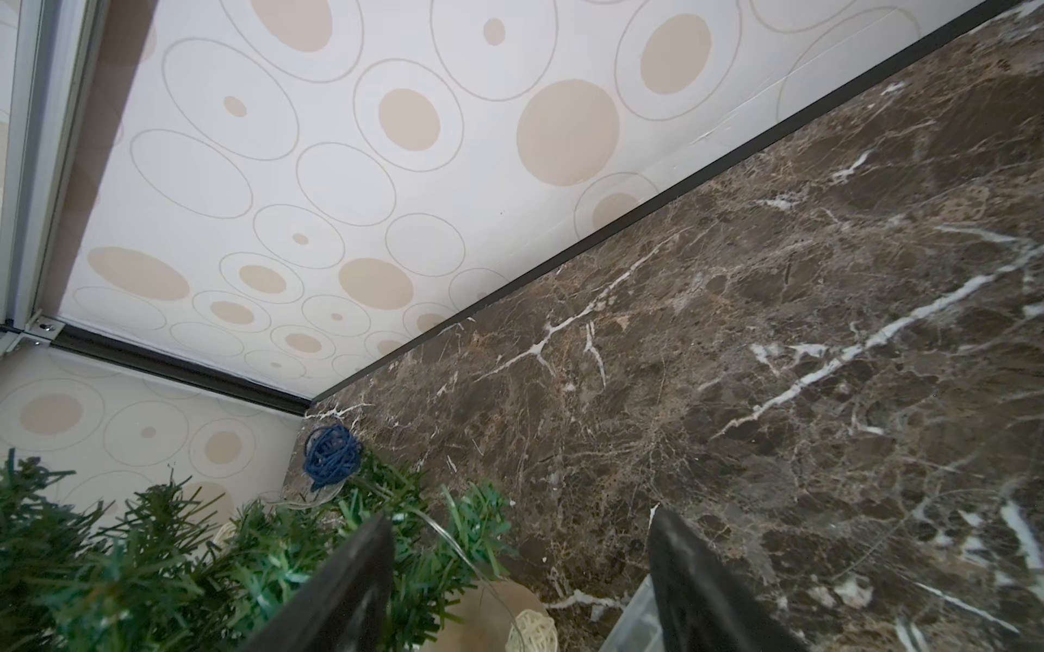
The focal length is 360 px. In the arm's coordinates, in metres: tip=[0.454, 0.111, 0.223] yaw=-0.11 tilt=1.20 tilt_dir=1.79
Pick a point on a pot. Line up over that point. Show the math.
Pot: pixel (497, 616)
Spot straight below the gripper: (734, 573)
Error right in the image: about -0.152 m
Error up in the image: about -0.024 m
Image right, in the arm's axes = (cos(yaw), sin(yaw)) = (cos(-0.11), sin(-0.11)) = (0.994, -0.110)
Image up, in the arm's axes = (-sin(yaw), cos(yaw)) = (0.110, 0.994)
Move = error right * image right + error up * image up = -0.152 * (0.994, -0.110) + (-0.024) * (0.110, 0.994) = (-0.154, -0.007) m
Goal = tip + move = (0.454, 0.111) + (-0.154, -0.007) = (0.300, 0.104) m
Length of the move = sqrt((-0.154)^2 + (-0.007)^2) = 0.154 m
Lined up already (within 0.02 m)? 0.154 >= 0.02, so no
